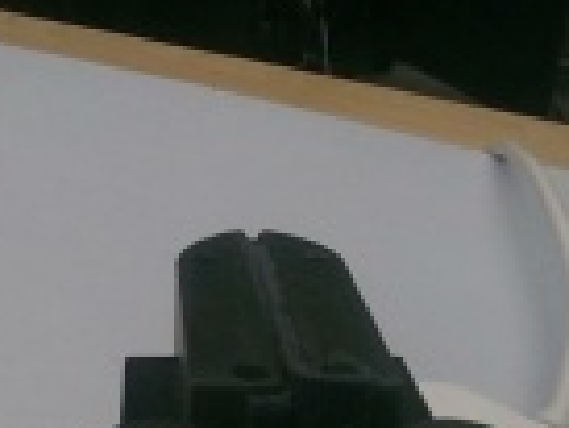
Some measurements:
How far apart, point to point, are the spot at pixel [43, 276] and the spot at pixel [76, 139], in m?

0.129m

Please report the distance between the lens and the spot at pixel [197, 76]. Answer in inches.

22.2in

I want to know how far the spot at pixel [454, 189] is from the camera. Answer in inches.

16.4in

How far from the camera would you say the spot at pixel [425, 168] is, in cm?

43.5cm

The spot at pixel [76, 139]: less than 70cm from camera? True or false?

True

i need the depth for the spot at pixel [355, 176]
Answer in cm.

42.3cm

